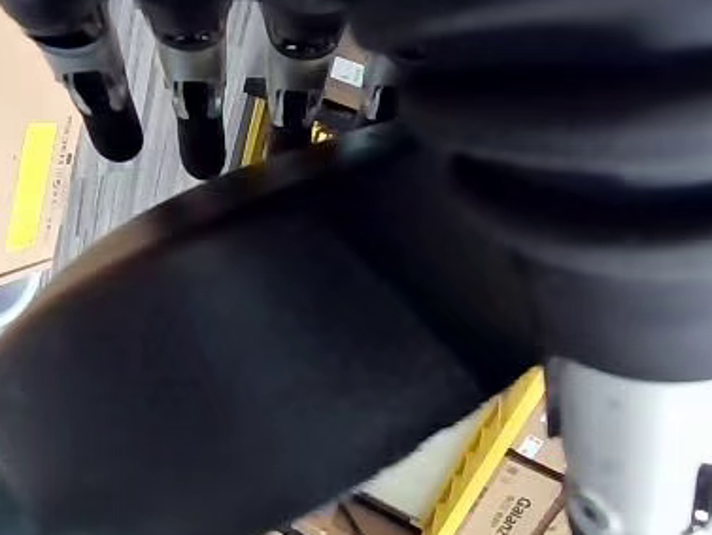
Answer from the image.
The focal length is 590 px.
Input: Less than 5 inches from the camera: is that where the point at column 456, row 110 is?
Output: Yes.
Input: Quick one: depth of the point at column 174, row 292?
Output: That's 12.4 centimeters.
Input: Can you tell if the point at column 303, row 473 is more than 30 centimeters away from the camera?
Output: No.
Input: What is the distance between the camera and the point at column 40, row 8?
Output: 9.9 centimeters or so.
